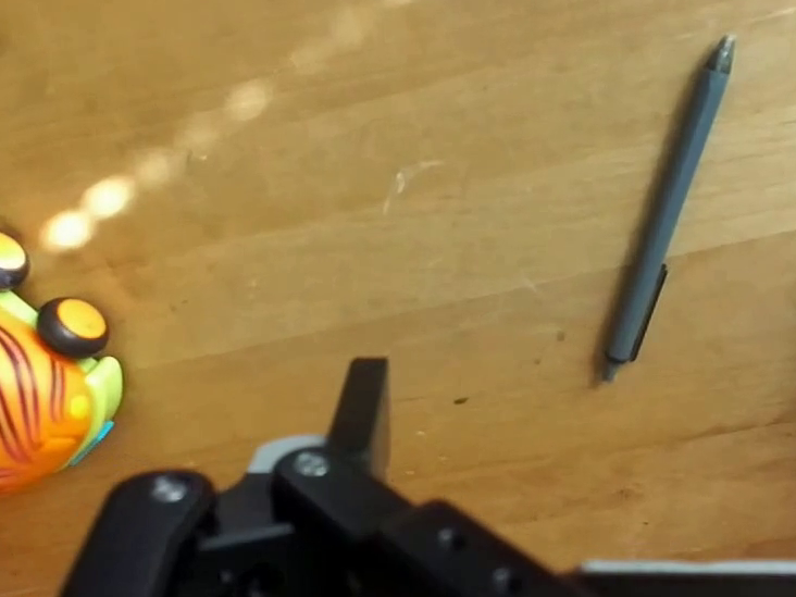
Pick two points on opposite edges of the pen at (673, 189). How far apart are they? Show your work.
Physical size ≈ 14.4 cm
Edges: (609, 381), (726, 35)
Size in pixels = √((726 − 609)² + (381 − 35)²) = 365 px
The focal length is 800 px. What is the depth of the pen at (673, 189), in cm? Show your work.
Distance from the camera = focal length × physical size ÷ size in pixels = 800 × 14.4 ÷ 365 = 31.6 cm
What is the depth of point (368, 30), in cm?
30.1
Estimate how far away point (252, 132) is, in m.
0.32
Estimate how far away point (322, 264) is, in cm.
34.0
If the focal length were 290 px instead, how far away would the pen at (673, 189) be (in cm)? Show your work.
Distance from the camera = focal length × physical size ÷ size in pixels = 290 × 14.4 ÷ 365 = 11.4 cm
